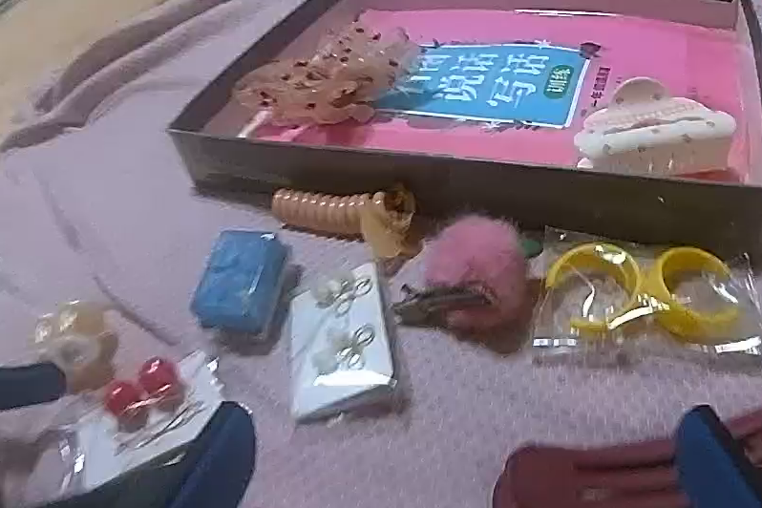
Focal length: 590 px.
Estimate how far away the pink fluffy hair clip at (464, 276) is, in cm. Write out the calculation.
Physical size ≈ 4.2 cm
Opposite edges: (457, 330), (473, 215)
Size in the image = √((473 − 457)² + (330 − 215)²) = 116 px
Distance = focal length × physical size ÷ size in the image = 590 × 4.2 ÷ 116 = 21.4 cm
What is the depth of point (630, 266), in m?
0.208
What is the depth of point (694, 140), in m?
0.239
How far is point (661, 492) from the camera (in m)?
0.161
